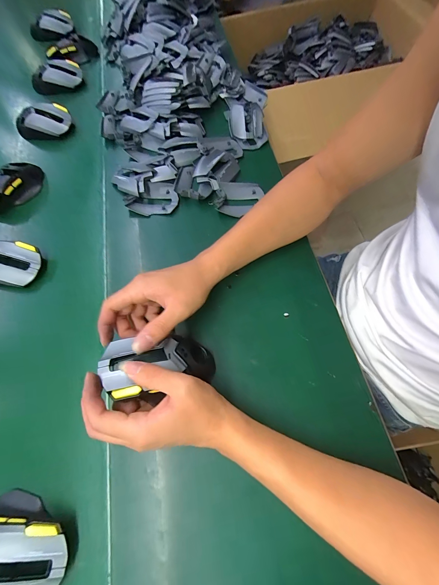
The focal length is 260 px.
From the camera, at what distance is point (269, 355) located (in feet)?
1.033

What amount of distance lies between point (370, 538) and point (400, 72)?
404mm

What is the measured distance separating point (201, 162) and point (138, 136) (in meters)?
0.140

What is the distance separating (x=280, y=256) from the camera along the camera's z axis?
14.25 inches

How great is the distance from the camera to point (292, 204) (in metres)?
0.333

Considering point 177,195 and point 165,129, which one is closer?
point 177,195

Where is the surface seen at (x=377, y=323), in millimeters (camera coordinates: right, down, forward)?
(214, 42, 346)

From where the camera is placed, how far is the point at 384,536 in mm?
190

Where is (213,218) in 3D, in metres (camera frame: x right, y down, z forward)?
(-0.010, -0.117, 0.405)

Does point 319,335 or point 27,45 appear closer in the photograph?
point 319,335

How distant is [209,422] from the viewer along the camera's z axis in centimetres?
22.7

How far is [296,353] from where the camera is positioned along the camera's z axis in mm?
315

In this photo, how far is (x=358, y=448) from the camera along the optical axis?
0.862ft

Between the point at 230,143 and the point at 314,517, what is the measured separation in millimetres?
525

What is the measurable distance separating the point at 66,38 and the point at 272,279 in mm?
736

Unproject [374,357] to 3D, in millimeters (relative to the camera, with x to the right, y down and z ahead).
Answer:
(219, 92, 359)

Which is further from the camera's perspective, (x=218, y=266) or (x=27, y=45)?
(x=27, y=45)

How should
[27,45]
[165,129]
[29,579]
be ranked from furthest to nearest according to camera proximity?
1. [27,45]
2. [165,129]
3. [29,579]

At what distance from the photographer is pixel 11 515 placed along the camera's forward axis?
9.84 inches

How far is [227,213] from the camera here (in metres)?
0.401

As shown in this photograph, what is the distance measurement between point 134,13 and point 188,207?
1.720 feet

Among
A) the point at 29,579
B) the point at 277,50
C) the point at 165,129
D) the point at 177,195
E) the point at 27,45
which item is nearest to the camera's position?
the point at 29,579

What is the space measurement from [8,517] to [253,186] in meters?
0.493
